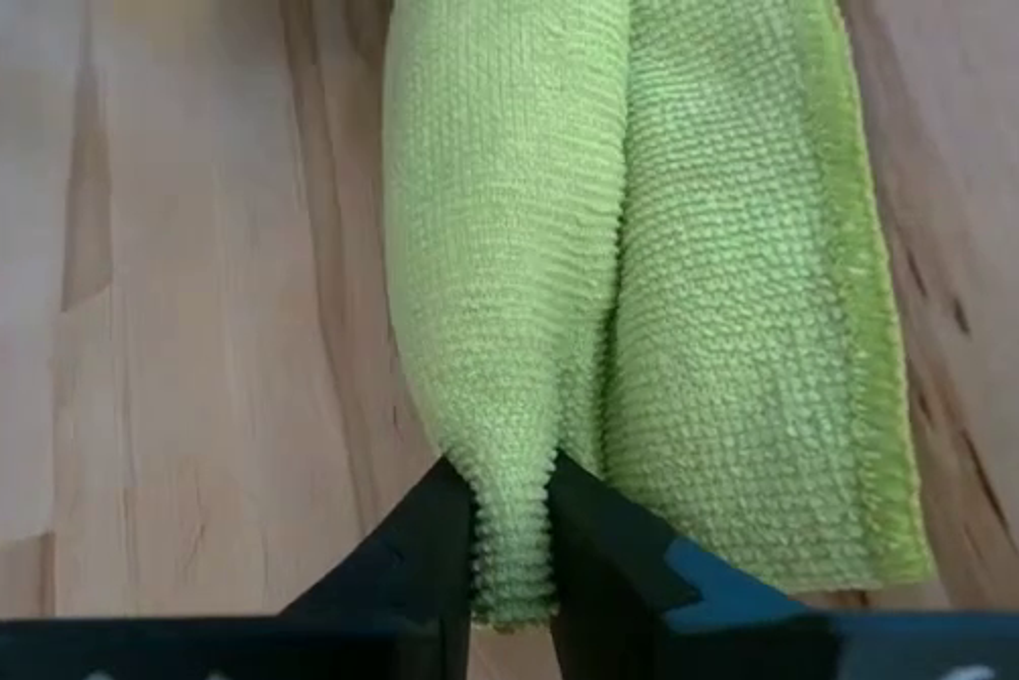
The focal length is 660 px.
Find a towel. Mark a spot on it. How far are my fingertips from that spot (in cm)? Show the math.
Where the fingertips would meet: at (508, 480), depth ≈ 10.9 cm
Towel: at (644, 301), depth ≈ 10.1 cm
Forward = object depth - fingertip depth = 10.1 - 10.9 = -0.8 cm
Right of the fingertips ≈ 2.0 cm
Down from the fingertips ≈ -2.9 cm
Straight-line distance = sqrt(forward^2 + right^2 + down^2) = sqrt((-0.8)^2 + 2.0^2 + (-2.9)^2) = 3.6 cm
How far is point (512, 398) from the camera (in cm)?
9.9
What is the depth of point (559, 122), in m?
0.106
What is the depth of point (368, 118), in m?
0.129
